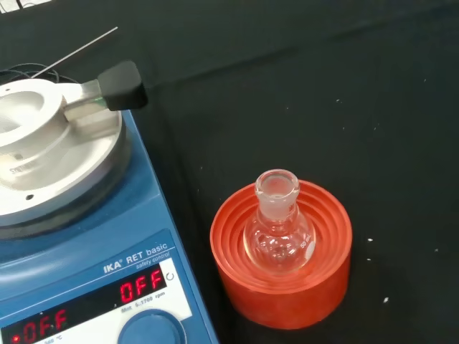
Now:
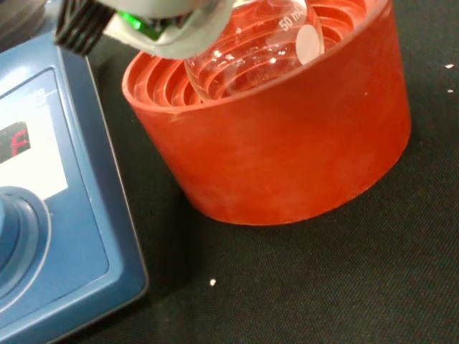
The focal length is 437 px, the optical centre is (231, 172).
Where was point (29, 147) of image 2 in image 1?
[165, 285]
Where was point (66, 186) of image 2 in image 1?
[191, 315]
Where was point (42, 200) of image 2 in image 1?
[179, 321]
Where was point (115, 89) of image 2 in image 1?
hidden
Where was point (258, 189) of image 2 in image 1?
[279, 318]
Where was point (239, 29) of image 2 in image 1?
[280, 240]
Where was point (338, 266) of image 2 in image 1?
out of view
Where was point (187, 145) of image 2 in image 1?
[251, 298]
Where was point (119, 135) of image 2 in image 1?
hidden
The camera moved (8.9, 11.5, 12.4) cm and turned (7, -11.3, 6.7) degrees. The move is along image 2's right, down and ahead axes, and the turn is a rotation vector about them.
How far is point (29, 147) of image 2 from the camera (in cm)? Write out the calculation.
Same point in image 1: (165, 285)
Lens distortion: small
Corrected for the turn = (165, 285) rotated by (-7, 11.3, -6.7) degrees = (268, 345)
Shift in x = 268 - 29 = 239 px
Pixels from centre = 268 - 231 = 37 px
Depth = (focal length * move right - pixels from centre * move ahead) / shift = (437 * 8.9 - 37 * 12.4) / 239 = (3889.3 - 458.8) / 239 = 3430.5 / 239 = 14.4 cm
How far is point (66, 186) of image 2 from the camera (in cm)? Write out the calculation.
Same point in image 1: (191, 315)
Lens distortion: small
Corrected for the turn = (191, 315) rotated by (-7, 11.3, -6.7) degrees = (299, 377)
Shift in x = 299 - 66 = 233 px
Pixels from centre = 299 - 231 = 68 px
Depth = (focal length * move right - pixels from centre * move ahead) / shift = (437 * 8.9 - 68 * 12.4) / 233 = (3889.3 - 843.2) / 233 = 3046.1 / 233 = 13.1 cm
